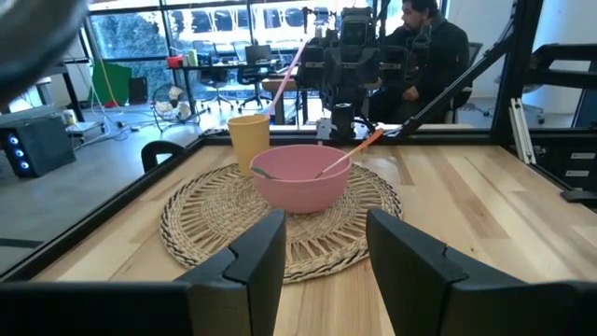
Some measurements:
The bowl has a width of 13 centimeters.
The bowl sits 40 centimeters from the camera.
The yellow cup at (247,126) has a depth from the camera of 55 centimeters.
